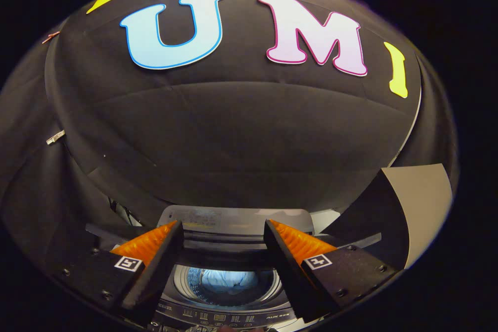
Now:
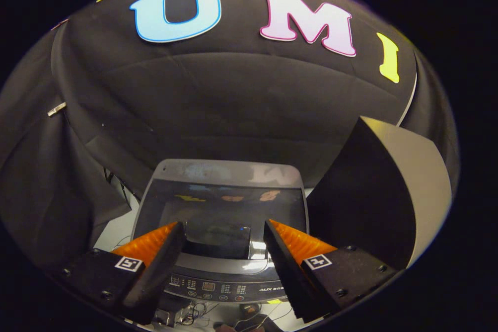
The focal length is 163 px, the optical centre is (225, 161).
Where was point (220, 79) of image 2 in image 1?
[225, 112]
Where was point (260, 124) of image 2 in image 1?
[269, 158]
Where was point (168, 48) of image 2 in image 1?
[166, 76]
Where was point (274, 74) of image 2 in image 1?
[284, 104]
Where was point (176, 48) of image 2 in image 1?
[175, 77]
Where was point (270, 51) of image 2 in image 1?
[278, 78]
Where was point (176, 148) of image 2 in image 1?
[181, 183]
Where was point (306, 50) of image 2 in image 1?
[316, 74]
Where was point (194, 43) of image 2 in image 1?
[194, 71]
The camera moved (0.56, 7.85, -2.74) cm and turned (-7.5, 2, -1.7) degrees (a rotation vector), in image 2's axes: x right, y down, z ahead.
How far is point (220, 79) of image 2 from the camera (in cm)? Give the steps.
Same point in image 1: (225, 112)
Lens distortion: too large to triangulate
Depth: about 46.7 cm
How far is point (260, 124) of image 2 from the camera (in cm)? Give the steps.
Same point in image 1: (269, 158)
Lens distortion: too large to triangulate
Depth: about 59.5 cm
